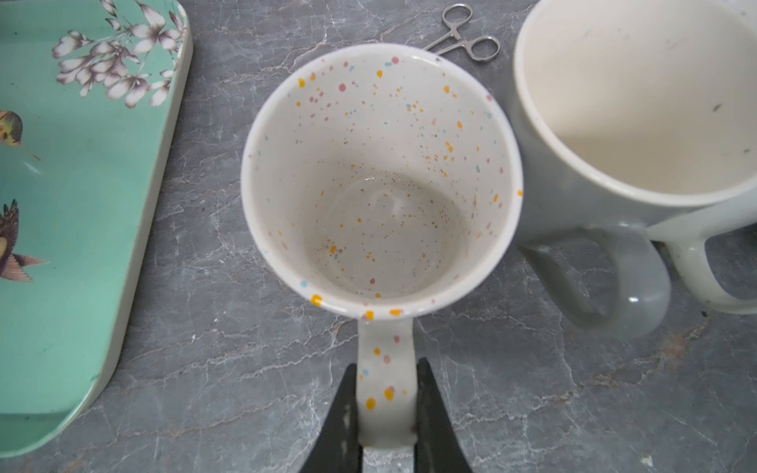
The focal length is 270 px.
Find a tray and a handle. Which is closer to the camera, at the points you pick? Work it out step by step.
Tray: at (96, 60), depth ≈ 22.5 cm
Handle: at (387, 373), depth ≈ 7.6 cm
Depths: 7.6 < 22.5
Closer to the camera: handle
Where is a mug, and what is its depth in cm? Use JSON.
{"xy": [632, 104], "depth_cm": 11.9}
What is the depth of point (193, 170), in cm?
19.8
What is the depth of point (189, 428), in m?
0.154
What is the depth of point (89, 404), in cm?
14.7
